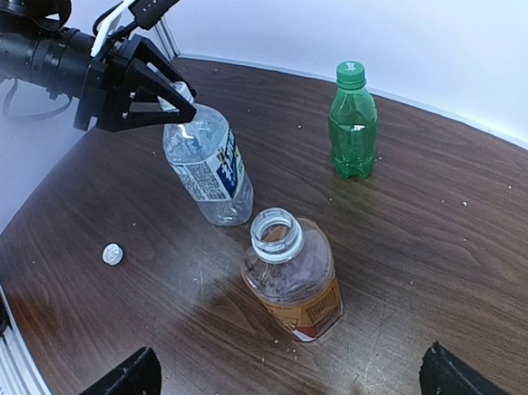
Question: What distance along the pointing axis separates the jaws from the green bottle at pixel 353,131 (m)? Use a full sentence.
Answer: Ignoring sideways offset, the green bottle at pixel 353,131 is ahead of the fingertips along the gripper's pointing direction by 0.278 meters.

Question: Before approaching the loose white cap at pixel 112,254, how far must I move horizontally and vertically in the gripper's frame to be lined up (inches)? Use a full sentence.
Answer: The alignment correction needed for the loose white cap at pixel 112,254 in the end effector's frame is 10.3 inches to the left and 5.5 inches down.

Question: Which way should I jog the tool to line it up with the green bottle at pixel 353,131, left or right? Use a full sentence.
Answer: In this image, the green bottle at pixel 353,131 sits on the gripper's right.

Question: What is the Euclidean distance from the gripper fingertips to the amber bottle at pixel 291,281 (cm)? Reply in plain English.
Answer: Straight-line range from the fingertips to the amber bottle at pixel 291,281: 9.9 centimeters.

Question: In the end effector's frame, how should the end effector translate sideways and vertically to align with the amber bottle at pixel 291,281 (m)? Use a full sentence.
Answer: To line the gripper up with the amber bottle at pixel 291,281 in its own frame, it should move 0.001 meters to the right and 0.033 meters down.

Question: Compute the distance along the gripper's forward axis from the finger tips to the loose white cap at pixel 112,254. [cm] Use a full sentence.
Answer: The forward distance from the fingertips along the gripper's pointing direction to the loose white cap at pixel 112,254 is 28.0 centimeters.

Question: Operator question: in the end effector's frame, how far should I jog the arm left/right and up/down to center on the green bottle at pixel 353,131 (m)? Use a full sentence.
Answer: In the gripper's frame, pointing the fingers straight at the green bottle at pixel 353,131 calls for a shift of 0.072 meters to the right and 0.030 meters up.

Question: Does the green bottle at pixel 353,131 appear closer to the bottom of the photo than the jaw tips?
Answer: No.

